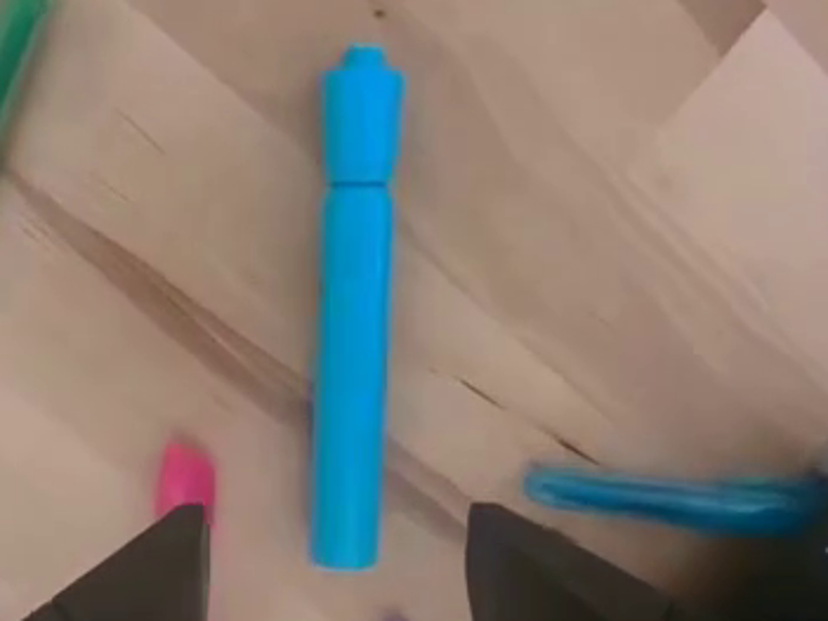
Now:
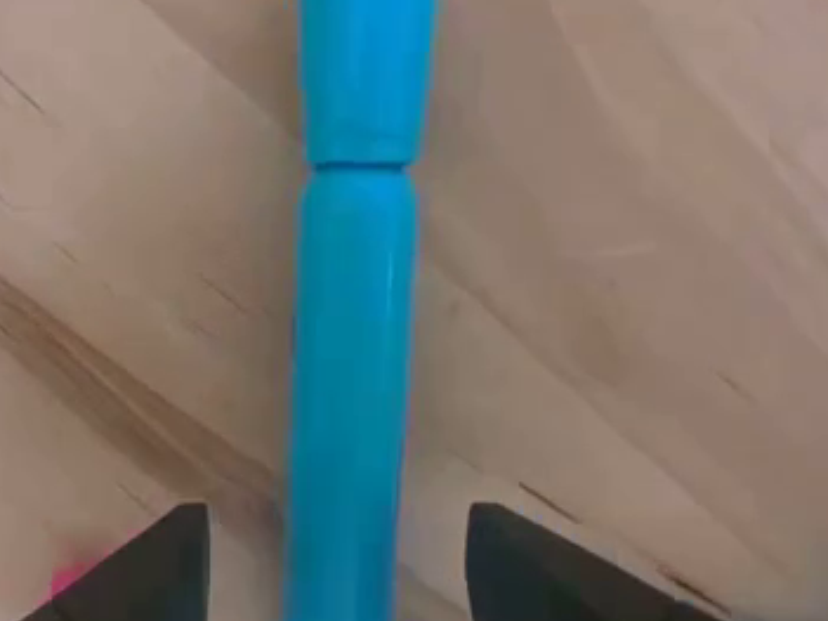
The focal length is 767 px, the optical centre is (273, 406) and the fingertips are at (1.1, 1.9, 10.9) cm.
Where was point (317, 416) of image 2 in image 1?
[337, 336]
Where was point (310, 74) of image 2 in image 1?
[332, 132]
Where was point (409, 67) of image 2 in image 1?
[391, 129]
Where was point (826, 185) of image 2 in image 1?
[644, 190]
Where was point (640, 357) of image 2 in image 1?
[537, 299]
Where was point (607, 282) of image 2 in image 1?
[514, 252]
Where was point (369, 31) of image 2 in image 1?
[368, 109]
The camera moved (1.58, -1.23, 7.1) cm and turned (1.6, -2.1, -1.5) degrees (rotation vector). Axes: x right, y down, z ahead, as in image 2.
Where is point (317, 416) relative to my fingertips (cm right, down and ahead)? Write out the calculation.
Same point in image 1: (337, 336)
Lens distortion: small
Corrected for the turn = (337, 336) rotated by (-1.6, 2.1, 1.5) degrees = (367, 359)
Disparity in y = 359 − 416 = -57 px
Pixels from centre = 359 − 406 = -47 px
Depth = (focal length × move down − pixels from centre × move ahead) / disparity = (767 × (-1.23) − (-47) × 7.1) / (-57) = (-943.41 − (-333.7)) / (-57) = -609.71 / (-57) = 10.7 cm
Right of the camera = (x − centre x) × depth / focal length = (317 − 273) × 10.7 / 767 = 0.6 cm
Down from the camera = (y − centre y) × depth / focal length = (416 − 406) × 10.7 / 767 = 0.1 cm
Offset = (right, down, depth) − fingertips = (0.6, 0.1, 10.7) − (1.1, 1.9, 10.9) = (-0.5, -1.8, -0.2) cm
If I closed now, would that point be between the fingertips? maybe
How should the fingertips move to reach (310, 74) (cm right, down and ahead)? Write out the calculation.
Same point in image 1: (332, 132)
Lens distortion: small
Corrected for the turn = (332, 132) rotated by (-1.6, 2.1, 1.5) degrees = (367, 157)
Disparity in y = 157 − 74 = 83 px
Pixels from centre = 157 − 406 = -249 px
Depth = (focal length × move down − pixels from centre × move ahead) / disparity = (767 × (-1.23) − (-249) × 7.1) / 83 = (-943.41 − (-1767.9)) / 83 = 824.49 / 83 = 9.9 cm
Right of the camera = (x − centre x) × depth / focal length = (310 − 273) × 9.9 / 767 = 0.5 cm
Down from the camera = (y − centre y) × depth / focal length = (74 − 406) × 9.9 / 767 = -4.3 cm
Offset = (right, down, depth) − fingertips = (0.5, -4.3, 9.9) − (1.1, 1.9, 10.9) = (-0.6, -6.2, -1.0) cm
If I closed now, would that point be between the fingertips? no
